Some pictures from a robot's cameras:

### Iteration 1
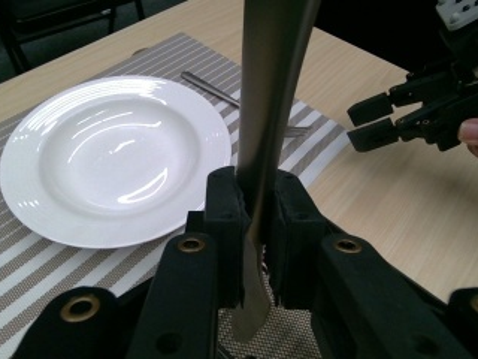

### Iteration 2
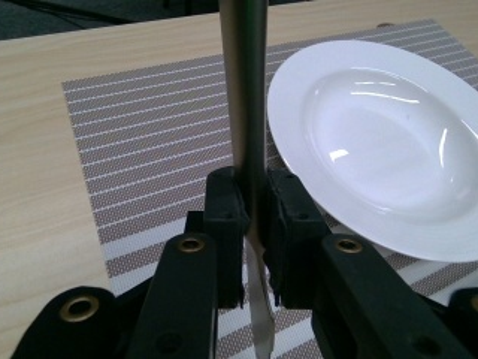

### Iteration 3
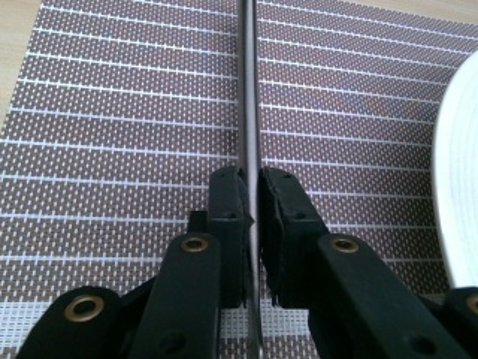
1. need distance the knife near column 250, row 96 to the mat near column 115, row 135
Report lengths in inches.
approximately 2.0 inches
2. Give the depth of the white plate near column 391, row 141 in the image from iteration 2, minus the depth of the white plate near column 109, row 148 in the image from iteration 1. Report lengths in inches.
-1.9 inches
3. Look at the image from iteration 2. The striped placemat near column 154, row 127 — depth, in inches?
approximately 10.2 inches
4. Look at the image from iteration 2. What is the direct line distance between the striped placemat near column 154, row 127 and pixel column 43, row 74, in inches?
approximately 4.3 inches
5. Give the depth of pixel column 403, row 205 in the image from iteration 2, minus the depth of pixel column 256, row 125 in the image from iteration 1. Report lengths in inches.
6.9 inches
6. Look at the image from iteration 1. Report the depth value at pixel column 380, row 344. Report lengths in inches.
approximately 1.9 inches
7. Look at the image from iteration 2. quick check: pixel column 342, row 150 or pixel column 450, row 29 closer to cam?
pixel column 342, row 150
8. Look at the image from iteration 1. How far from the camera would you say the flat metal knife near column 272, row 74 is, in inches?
approximately 2.6 inches
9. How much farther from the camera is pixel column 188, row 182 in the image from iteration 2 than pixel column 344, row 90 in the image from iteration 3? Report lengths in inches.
3.4 inches
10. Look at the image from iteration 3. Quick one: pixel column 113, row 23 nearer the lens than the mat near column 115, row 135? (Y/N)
N
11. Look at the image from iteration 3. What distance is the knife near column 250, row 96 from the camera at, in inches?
approximately 4.1 inches
